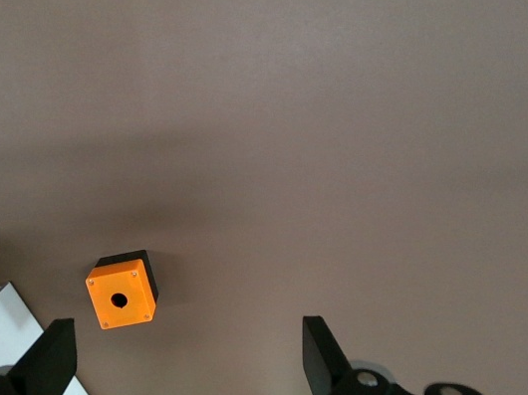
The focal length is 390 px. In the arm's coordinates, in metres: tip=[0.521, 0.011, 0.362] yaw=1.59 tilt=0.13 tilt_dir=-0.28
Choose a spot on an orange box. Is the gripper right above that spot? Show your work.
Orange box: pixel (120, 284)
Going straight down, the gripper lands at: (214, 161)
Gap right in the picture ≈ -0.124 m
Gap up in the picture ≈ -0.151 m
Picture right, in the arm's axes = (cos(yaw), sin(yaw)) = (cos(1.59), sin(1.59)) = (-0.019, 1.000)
Picture up, in the arm's axes = (-sin(yaw), cos(yaw)) = (-1.000, -0.019)
Move = gap right × picture right + gap up × picture up = -0.124 × (-0.019, 1.000) + (-0.151) × (-1.000, -0.019) = (0.153, -0.121) m
Target = tip + move = (0.521, 0.011) + (0.153, -0.121) = (0.674, -0.110) m
Distance to move = √(0.153² + (-0.121)²) = 0.195 m
Lined up (within 0.02 m)? 0.195 ≥ 0.02, so no
